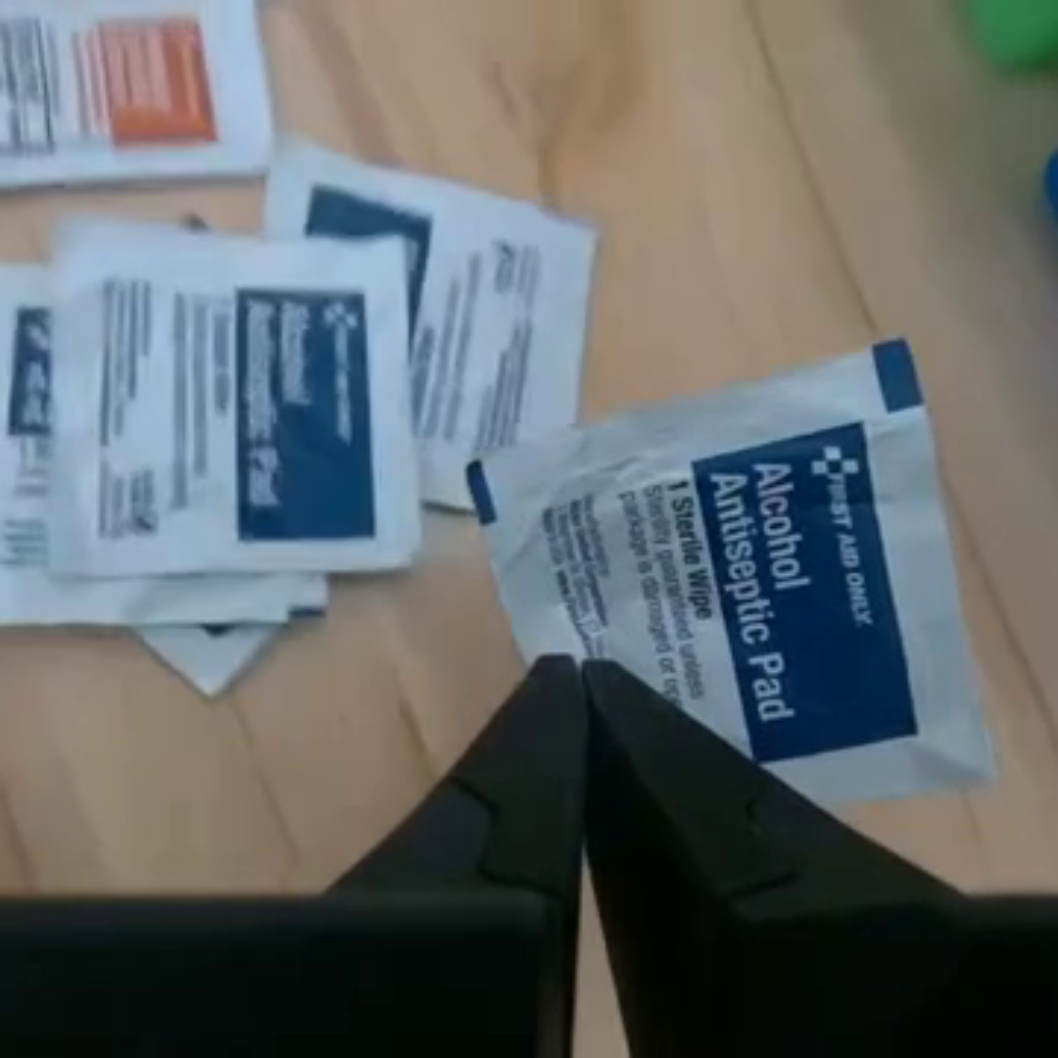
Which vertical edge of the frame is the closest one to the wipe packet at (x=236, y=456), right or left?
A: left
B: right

A

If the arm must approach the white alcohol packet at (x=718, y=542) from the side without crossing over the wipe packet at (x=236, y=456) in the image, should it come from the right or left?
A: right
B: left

A

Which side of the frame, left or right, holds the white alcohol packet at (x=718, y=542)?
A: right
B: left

A

